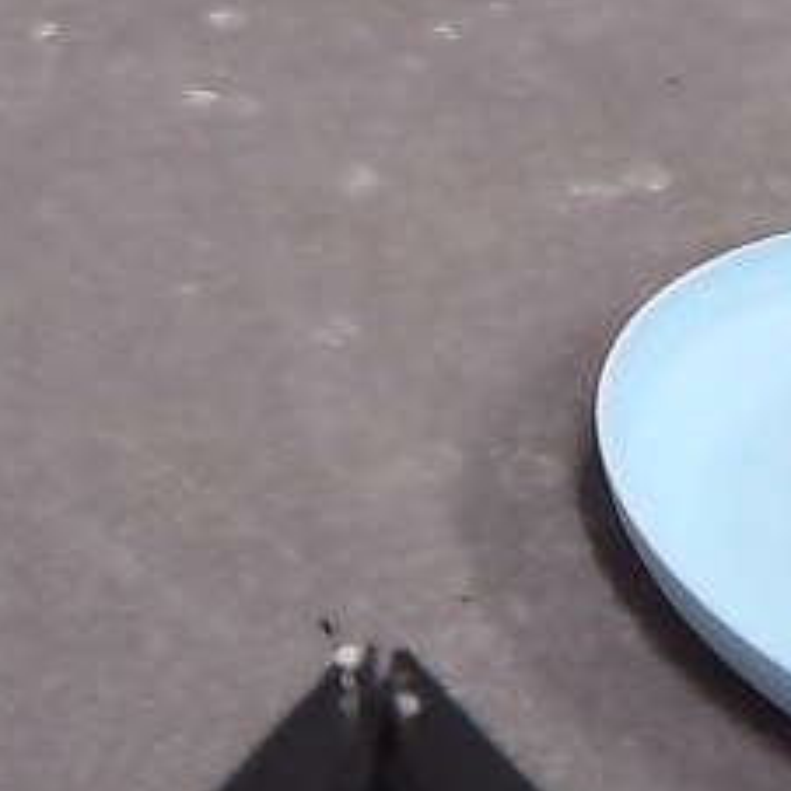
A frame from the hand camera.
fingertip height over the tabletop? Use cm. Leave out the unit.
11.7

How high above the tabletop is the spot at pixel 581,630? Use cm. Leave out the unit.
0.0

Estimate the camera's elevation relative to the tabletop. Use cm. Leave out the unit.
21.2

